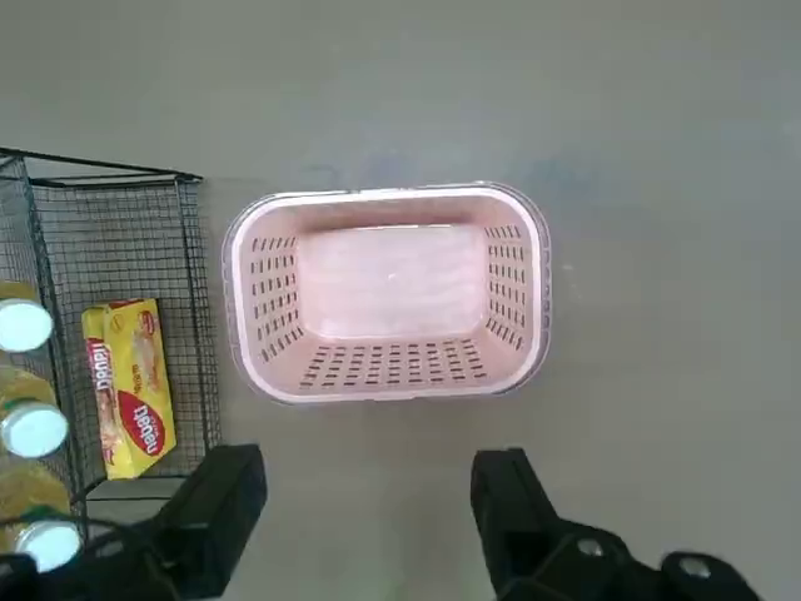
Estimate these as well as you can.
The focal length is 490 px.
**what length is the pink basket**
30.1 cm

**Ignore everything else; how wide is the pink basket?**
19.7 cm

**How far apart are the pink basket at [387, 367] and the yellow packet at [132, 401] in real space, point to point?**
30.5 cm

